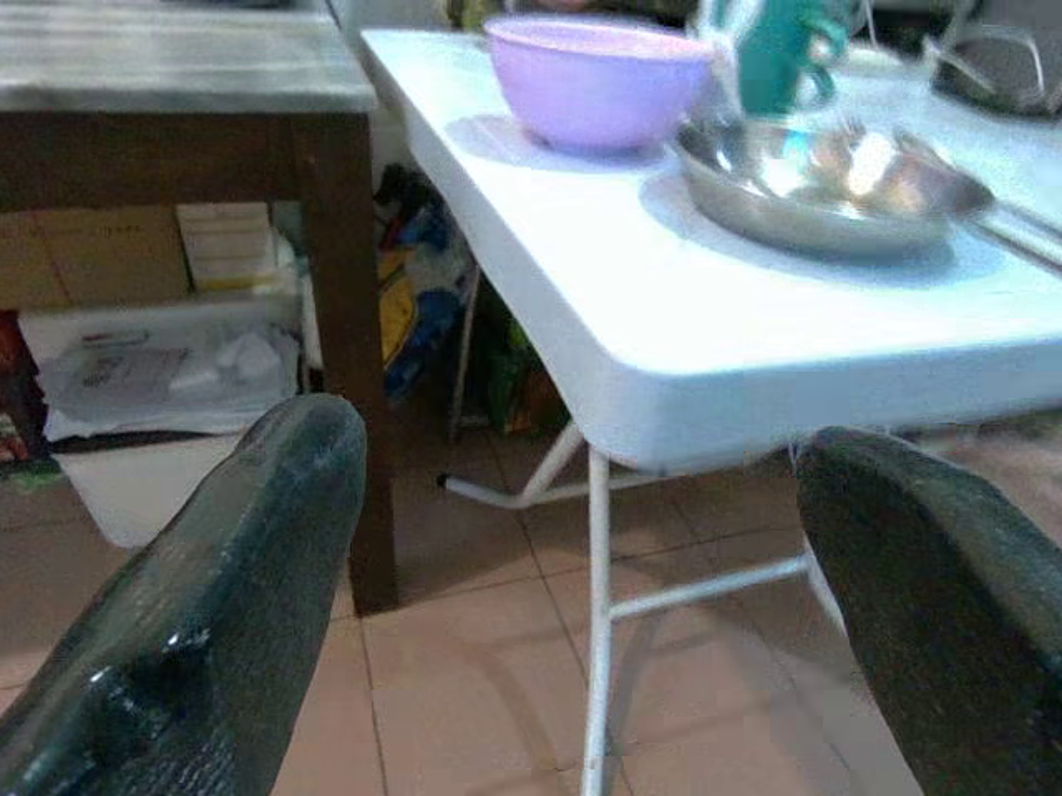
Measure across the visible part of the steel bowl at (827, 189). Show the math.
Real size ≈ 14.6 cm
Edge pixels: (687, 181), (993, 199)
Size in pixels = √((993 - 687)² + (199 - 181)²) = 307 px
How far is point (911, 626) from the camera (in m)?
0.074
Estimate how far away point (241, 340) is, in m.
0.976
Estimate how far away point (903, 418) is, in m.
0.283
